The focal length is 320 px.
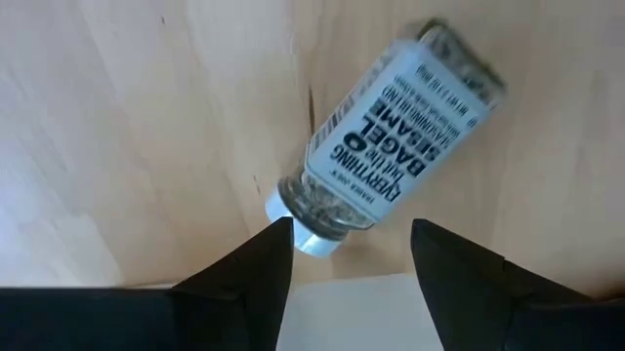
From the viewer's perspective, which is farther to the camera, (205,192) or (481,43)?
(205,192)

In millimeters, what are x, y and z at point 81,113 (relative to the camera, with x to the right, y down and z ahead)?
(-125, -35, 167)

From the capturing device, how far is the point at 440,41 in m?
0.115

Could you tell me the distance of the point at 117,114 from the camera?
0.548 feet

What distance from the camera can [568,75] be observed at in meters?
0.155

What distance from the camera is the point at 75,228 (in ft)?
0.649

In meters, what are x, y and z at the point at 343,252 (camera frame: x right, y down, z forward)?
(0.018, 0.046, 0.201)

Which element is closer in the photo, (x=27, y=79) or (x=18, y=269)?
(x=27, y=79)

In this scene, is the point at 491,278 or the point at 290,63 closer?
the point at 491,278

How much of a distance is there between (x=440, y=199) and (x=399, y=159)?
7.0cm

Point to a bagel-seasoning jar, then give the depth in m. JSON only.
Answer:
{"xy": [391, 137], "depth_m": 0.125}

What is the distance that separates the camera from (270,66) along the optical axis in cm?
15.6

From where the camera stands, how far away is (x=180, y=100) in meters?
0.163

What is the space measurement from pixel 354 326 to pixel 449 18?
0.182 metres

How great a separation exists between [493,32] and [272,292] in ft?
0.499

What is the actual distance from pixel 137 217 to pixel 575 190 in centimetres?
26.1

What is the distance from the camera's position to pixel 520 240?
19.5cm

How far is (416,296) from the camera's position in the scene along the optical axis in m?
0.198
